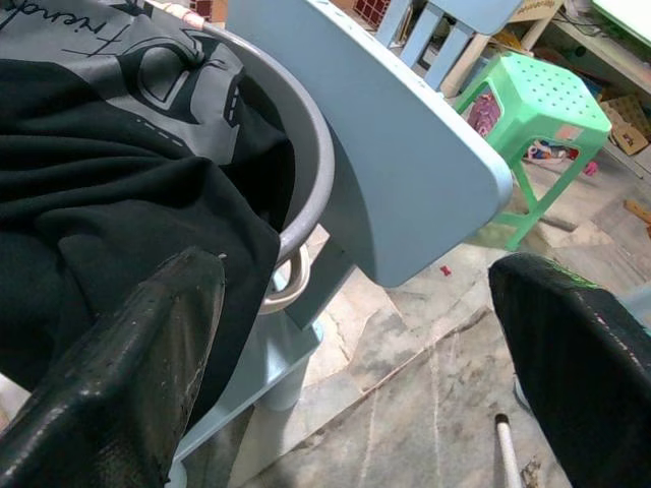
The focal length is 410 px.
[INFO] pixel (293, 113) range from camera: 37 centimetres
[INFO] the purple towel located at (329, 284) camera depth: No purple towel visible
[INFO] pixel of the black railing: Can't see any black railing
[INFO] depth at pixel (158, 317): 7 centimetres
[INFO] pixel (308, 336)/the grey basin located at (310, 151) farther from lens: Pixel (308, 336)
